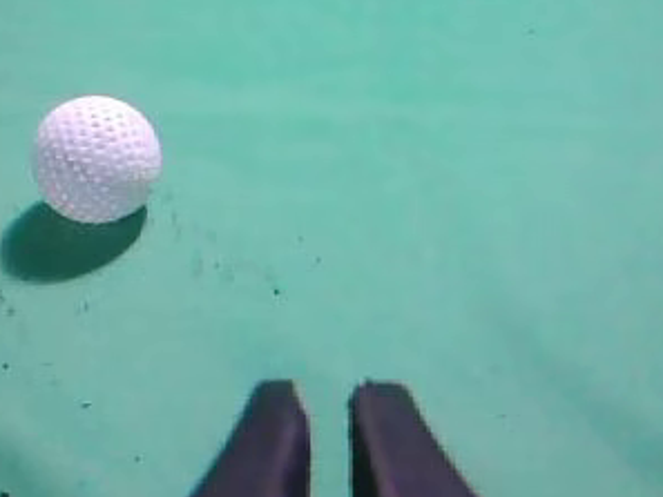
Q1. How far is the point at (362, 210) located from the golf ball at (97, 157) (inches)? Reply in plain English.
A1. About 3.3 inches.

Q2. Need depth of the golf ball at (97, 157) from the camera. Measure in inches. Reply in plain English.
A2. Somewhere near 12.7 inches.

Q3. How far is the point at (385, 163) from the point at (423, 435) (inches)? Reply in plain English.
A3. They're about 10.4 inches apart.

